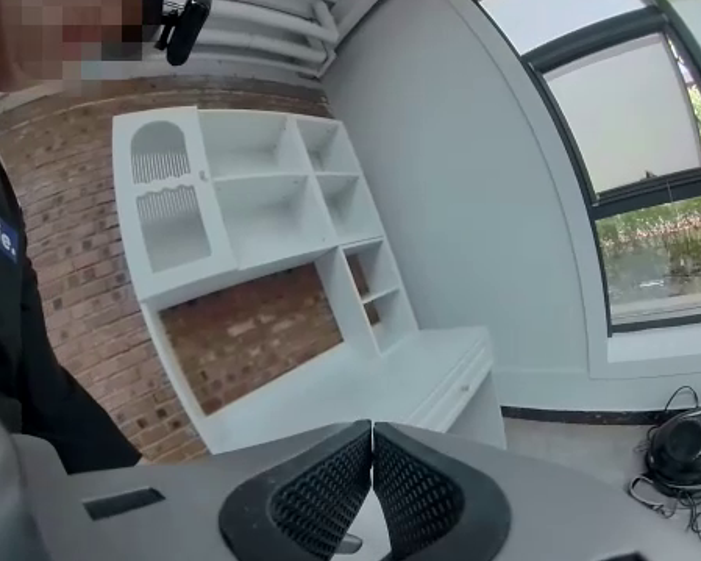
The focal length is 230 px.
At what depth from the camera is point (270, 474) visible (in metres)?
0.06

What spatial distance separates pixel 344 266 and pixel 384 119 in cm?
97.0

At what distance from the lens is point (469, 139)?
0.96m

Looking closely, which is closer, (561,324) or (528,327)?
(561,324)

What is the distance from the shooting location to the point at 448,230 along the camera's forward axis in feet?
3.81

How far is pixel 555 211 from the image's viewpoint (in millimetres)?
773

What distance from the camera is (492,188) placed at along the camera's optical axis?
948mm

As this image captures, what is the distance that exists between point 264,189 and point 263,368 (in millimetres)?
733

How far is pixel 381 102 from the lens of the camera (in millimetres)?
1237

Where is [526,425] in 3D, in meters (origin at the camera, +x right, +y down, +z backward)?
(0.963, 0.792, -0.950)

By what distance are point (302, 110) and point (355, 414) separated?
5.618 feet

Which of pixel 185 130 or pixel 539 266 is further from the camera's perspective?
pixel 539 266

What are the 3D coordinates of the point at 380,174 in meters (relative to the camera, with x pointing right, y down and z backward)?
(0.171, -0.649, -1.382)

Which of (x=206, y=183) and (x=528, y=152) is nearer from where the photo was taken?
(x=206, y=183)

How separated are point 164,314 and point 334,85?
5.718 ft

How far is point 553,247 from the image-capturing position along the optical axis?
811 mm

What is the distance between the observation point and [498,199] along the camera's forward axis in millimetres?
940

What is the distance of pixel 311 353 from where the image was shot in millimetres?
1097

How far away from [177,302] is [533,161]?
58.27 inches

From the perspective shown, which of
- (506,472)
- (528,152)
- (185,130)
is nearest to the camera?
(506,472)

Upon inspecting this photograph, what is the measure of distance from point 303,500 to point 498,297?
124.1cm

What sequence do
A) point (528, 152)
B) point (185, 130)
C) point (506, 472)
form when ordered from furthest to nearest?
point (528, 152)
point (185, 130)
point (506, 472)

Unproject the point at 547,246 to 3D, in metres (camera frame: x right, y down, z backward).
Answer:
(0.846, -0.168, -0.829)
